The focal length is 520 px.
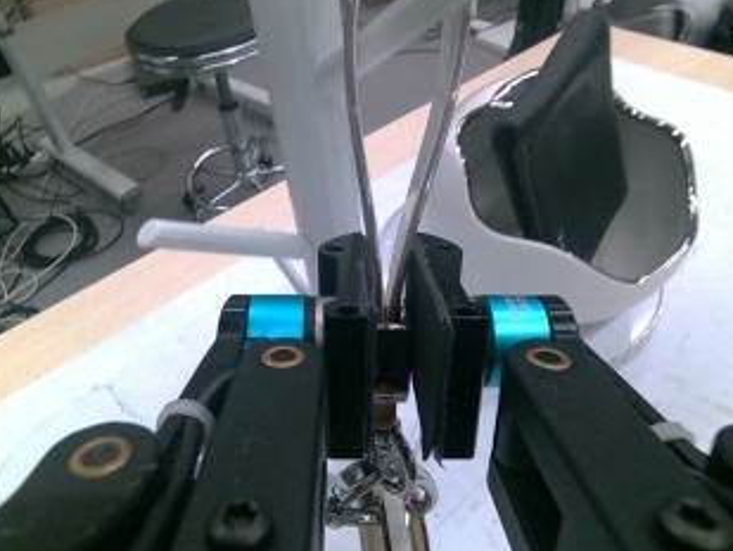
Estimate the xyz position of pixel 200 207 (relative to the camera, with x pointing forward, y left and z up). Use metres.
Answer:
(1.269, 0.418, 0.170)

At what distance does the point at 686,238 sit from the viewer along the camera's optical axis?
242 millimetres

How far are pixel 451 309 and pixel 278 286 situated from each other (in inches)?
10.04

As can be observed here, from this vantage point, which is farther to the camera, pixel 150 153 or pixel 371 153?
pixel 150 153

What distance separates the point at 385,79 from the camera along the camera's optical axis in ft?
6.070

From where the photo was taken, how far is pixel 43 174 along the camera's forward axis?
5.059 feet

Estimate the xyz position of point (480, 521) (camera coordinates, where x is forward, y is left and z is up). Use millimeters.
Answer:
(227, -49, -107)

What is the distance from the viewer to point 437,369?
0.084 meters

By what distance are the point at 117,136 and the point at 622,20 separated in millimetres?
1697

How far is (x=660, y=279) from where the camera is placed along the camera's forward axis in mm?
237

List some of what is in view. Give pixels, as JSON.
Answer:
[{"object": "thin silver chain", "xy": [359, 167]}]

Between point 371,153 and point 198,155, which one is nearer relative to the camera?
point 371,153

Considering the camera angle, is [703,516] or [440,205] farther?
[440,205]

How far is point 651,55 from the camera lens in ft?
1.804

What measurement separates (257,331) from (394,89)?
1.842m

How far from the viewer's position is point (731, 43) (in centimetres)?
160.4

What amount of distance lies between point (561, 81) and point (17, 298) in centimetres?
136.5

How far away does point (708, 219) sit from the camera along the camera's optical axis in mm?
353
